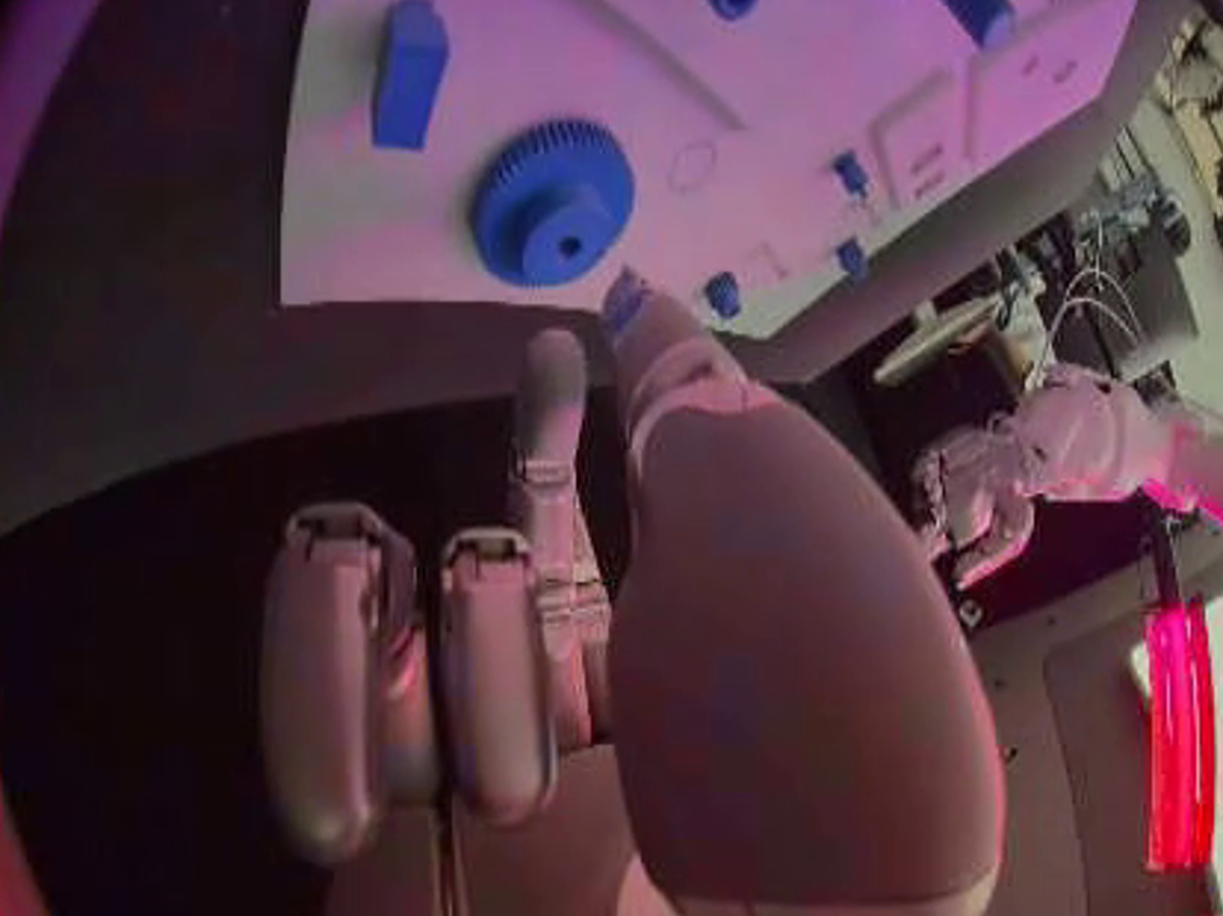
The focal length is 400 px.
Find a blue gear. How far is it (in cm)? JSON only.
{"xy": [559, 196], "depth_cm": 11.1}
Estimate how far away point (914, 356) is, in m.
1.372
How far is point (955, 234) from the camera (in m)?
0.325
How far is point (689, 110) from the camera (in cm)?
11.9
